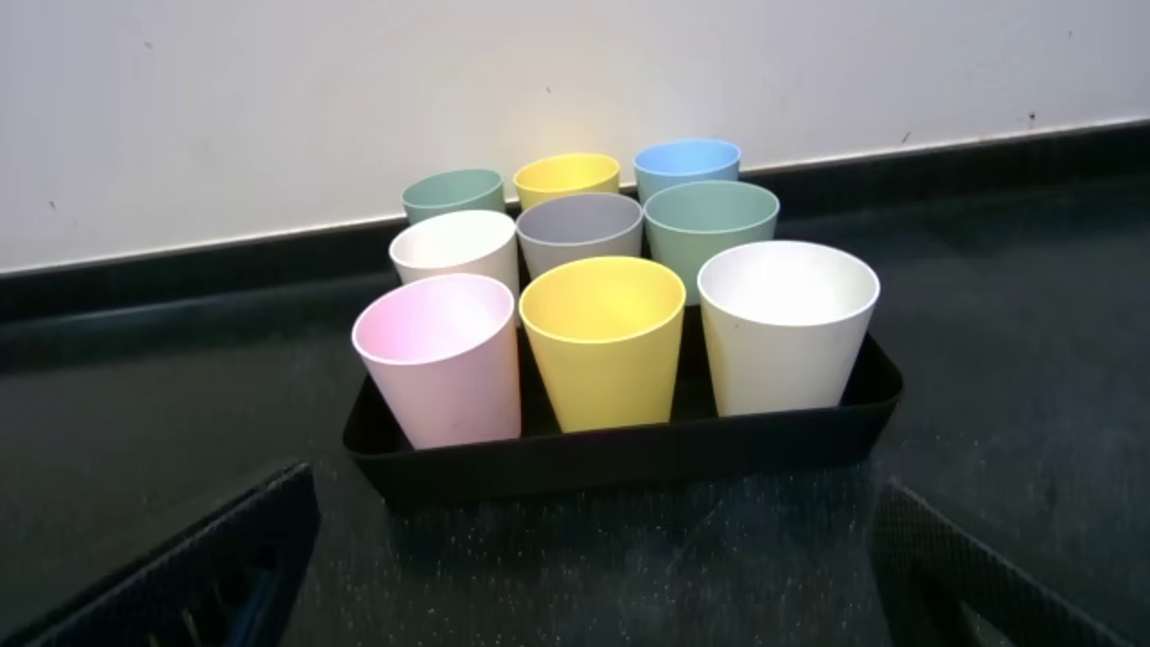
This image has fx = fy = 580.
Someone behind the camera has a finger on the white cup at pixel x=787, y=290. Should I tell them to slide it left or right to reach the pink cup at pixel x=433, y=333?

left

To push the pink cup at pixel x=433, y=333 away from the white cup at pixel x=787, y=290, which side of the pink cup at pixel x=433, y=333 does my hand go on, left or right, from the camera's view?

right

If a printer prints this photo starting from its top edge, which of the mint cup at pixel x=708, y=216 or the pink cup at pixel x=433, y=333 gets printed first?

the mint cup

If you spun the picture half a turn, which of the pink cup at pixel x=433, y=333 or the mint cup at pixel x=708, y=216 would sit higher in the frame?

the pink cup

